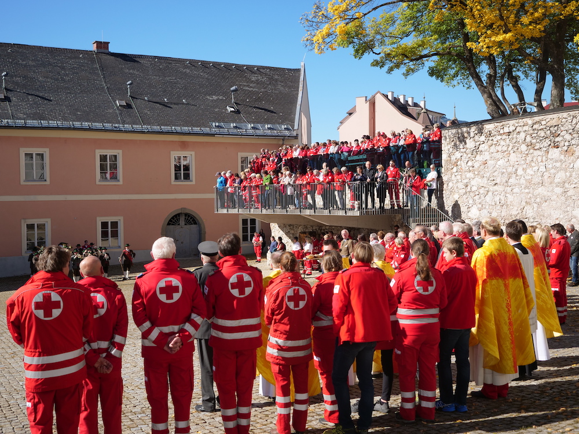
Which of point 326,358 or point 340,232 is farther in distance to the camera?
point 340,232

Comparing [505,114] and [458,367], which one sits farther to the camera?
[505,114]

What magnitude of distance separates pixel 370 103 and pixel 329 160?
34974 mm

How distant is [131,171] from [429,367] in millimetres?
24638

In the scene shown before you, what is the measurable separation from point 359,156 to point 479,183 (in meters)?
5.49

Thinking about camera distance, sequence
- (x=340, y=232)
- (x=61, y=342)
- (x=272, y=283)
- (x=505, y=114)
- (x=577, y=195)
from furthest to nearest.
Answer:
(x=340, y=232), (x=505, y=114), (x=577, y=195), (x=272, y=283), (x=61, y=342)

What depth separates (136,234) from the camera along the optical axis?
93.4 feet

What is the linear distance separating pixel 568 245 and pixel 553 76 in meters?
8.73

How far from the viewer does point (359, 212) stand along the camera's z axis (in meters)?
18.4

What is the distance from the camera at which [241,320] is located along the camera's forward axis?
17.9 ft

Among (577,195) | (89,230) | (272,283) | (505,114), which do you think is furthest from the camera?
(89,230)

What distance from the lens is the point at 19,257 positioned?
84.7ft

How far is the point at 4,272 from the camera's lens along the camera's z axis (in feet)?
83.6

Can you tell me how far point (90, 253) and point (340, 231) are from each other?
10139 millimetres

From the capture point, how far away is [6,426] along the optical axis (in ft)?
20.1

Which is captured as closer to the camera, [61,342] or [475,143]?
[61,342]

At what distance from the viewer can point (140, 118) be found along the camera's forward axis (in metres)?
29.2

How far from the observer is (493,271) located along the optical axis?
6.39 metres

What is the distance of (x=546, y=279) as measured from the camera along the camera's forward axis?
809cm

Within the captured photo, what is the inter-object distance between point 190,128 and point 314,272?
12.4 m

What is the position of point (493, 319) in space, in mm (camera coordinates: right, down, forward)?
(2236, 1123, 6383)

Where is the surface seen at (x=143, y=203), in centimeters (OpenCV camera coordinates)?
(-720, -67, 2862)

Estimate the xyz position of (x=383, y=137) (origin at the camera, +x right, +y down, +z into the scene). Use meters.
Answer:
(3.25, -2.75, 20.09)
